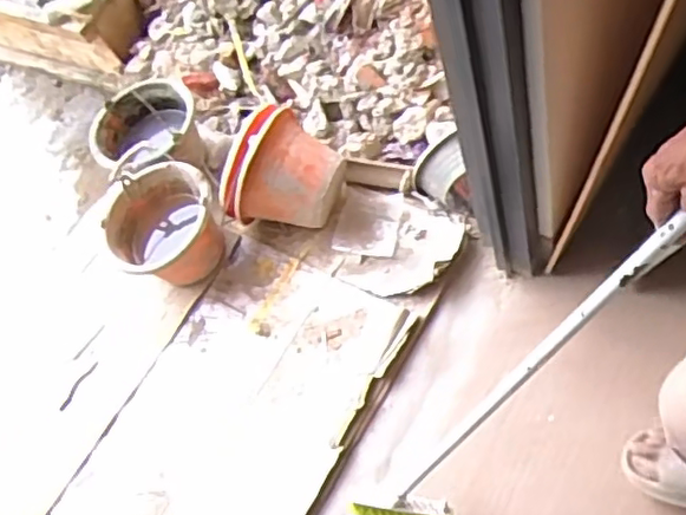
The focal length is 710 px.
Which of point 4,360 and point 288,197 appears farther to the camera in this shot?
point 4,360

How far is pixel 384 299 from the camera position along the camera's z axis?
1.383m

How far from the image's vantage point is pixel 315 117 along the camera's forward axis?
5.329 feet

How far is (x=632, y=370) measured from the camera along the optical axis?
3.838ft

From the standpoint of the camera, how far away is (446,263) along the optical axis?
4.481ft

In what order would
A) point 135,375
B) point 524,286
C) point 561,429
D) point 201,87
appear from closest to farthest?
point 561,429 < point 524,286 < point 135,375 < point 201,87

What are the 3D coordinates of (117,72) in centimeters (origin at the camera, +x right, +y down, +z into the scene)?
(-60.9, -49.9, 192.8)

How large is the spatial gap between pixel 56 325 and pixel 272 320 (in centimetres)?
51.9

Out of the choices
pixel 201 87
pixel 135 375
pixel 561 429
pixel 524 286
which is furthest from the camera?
pixel 201 87

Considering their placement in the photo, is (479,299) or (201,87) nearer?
(479,299)

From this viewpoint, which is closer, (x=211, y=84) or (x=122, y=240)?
(x=122, y=240)

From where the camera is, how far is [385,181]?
1524 mm

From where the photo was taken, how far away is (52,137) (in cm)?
210.1

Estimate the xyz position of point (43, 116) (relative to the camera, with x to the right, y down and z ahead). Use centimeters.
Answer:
(-90.8, -42.7, 216.0)

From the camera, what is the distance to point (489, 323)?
1296 millimetres

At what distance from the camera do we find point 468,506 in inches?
44.80

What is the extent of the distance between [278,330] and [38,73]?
1.377 meters

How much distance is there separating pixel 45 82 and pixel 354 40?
1.134 meters

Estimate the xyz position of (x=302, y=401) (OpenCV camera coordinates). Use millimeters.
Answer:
(-75, 269, 1339)

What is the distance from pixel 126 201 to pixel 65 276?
322 millimetres

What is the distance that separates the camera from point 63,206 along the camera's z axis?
1.944m

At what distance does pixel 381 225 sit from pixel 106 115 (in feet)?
2.332

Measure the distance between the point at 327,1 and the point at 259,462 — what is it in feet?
3.301
